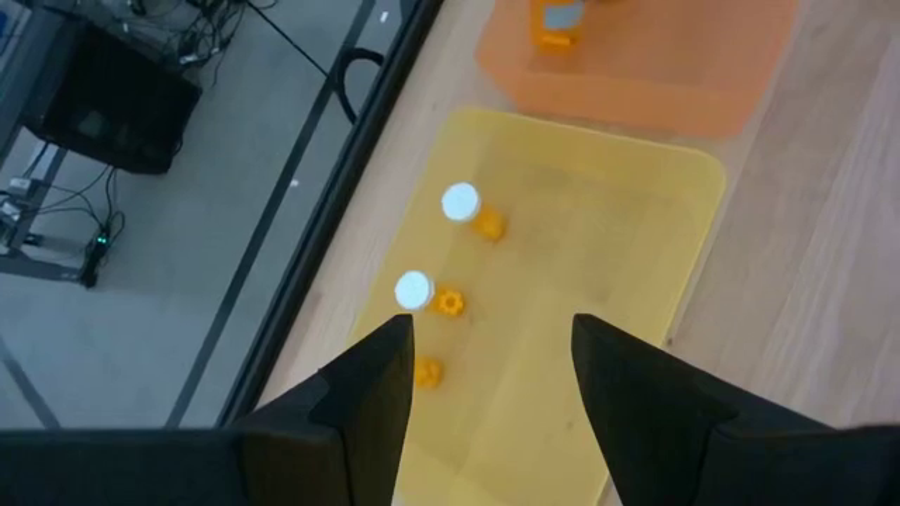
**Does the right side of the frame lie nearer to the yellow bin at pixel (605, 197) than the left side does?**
yes

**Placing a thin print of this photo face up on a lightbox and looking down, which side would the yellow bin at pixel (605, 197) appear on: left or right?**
right

